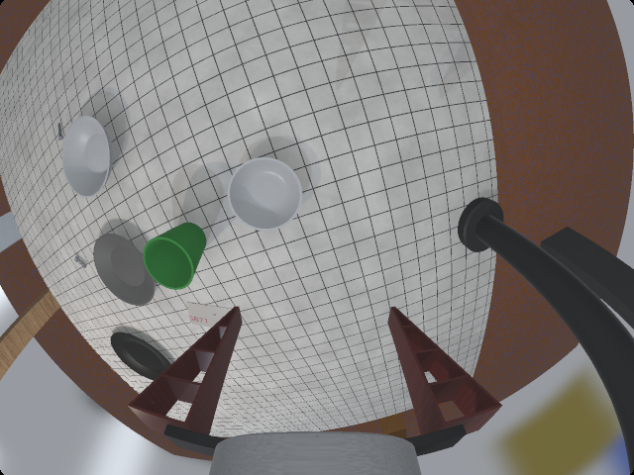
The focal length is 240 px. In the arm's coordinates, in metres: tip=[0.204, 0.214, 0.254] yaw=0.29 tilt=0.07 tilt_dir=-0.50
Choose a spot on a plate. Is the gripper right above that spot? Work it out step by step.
Plate: pixel (123, 269)
Where the gripper would land: (308, 223)
Gap right in the picture ≈ -0.334 m
Gap up in the picture ≈ -0.077 m
Picture right, in the arm's axes = (cos(yaw), sin(yaw)) = (cos(0.29), sin(0.29)) = (0.958, 0.286)
Picture up, in the arm's axes = (-sin(yaw), cos(yaw)) = (-0.286, 0.958)
Move = gap right × picture right + gap up × picture up = -0.334 × (0.958, 0.286) + (-0.077) × (-0.286, 0.958) = (-0.298, -0.169) m
Target = tip + move = (0.204, 0.214) + (-0.298, -0.169) = (-0.094, 0.045) m
Distance to move = √((-0.298)² + (-0.169)²) = 0.343 m
Lined up (within 0.02 m)? 0.343 ≥ 0.02, so no
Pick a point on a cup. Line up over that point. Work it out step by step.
Cup: pixel (172, 258)
Where the gripper would land: (308, 223)
Gap right in the picture ≈ -0.195 m
Gap up in the picture ≈ -0.037 m
Picture right, in the arm's axes = (cos(yaw), sin(yaw)) = (cos(0.29), sin(0.29)) = (0.958, 0.286)
Picture up, in the arm's axes = (-sin(yaw), cos(yaw)) = (-0.286, 0.958)
Move = gap right × picture right + gap up × picture up = -0.195 × (0.958, 0.286) + (-0.037) × (-0.286, 0.958) = (-0.176, -0.091) m
Target = tip + move = (0.204, 0.214) + (-0.176, -0.091) = (0.028, 0.123) m
Distance to move = √((-0.176)² + (-0.091)²) = 0.198 m
Lined up before moving (within 0.02 m)? 0.198 ≥ 0.02, so no
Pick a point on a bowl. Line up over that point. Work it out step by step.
Bowl: pixel (264, 194)
Where the gripper would land: (308, 223)
Gap right in the picture ≈ -0.055 m
Gap up in the picture ≈ 0.042 m
Picture right, in the arm's axes = (cos(yaw), sin(yaw)) = (cos(0.29), sin(0.29)) = (0.958, 0.286)
Picture up, in the arm's axes = (-sin(yaw), cos(yaw)) = (-0.286, 0.958)
Move = gap right × picture right + gap up × picture up = -0.055 × (0.958, 0.286) + 0.042 × (-0.286, 0.958) = (-0.065, 0.025) m
Target = tip + move = (0.204, 0.214) + (-0.065, 0.025) = (0.139, 0.239) m
Distance to move = √((-0.065)² + 0.025²) = 0.070 m
Lined up before moving (within 0.02 m)? 0.070 ≥ 0.02, so no
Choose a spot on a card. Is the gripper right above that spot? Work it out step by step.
Card: pixel (205, 314)
Where the gripper would land: (308, 223)
Gap right in the picture ≈ -0.184 m
Gap up in the picture ≈ -0.165 m
Picture right, in the arm's axes = (cos(yaw), sin(yaw)) = (cos(0.29), sin(0.29)) = (0.958, 0.286)
Picture up, in the arm's axes = (-sin(yaw), cos(yaw)) = (-0.286, 0.958)
Move = gap right × picture right + gap up × picture up = -0.184 × (0.958, 0.286) + (-0.165) × (-0.286, 0.958) = (-0.129, -0.211) m
Target = tip + move = (0.204, 0.214) + (-0.129, -0.211) = (0.075, 0.003) m
Distance to move = √((-0.129)² + (-0.211)²) = 0.247 m
Lined up (within 0.02 m)? 0.247 ≥ 0.02, so no
